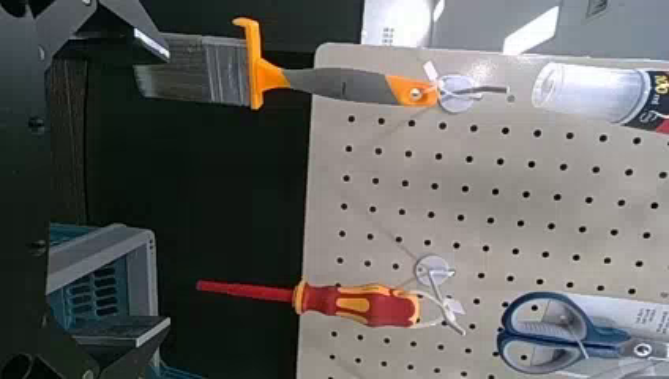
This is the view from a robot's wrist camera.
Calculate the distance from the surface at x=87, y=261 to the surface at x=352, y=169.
8.8 inches
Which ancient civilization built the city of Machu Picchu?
The Inca civilization built Machu Picchu.
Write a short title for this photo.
Tools hanging on a pegboard
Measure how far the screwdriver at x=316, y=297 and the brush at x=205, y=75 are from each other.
7.7 inches
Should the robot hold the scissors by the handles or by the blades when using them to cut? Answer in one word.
Handles
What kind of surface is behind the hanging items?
A light-coloured board with rows of holes
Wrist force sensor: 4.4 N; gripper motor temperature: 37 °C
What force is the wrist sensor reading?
4.4 N
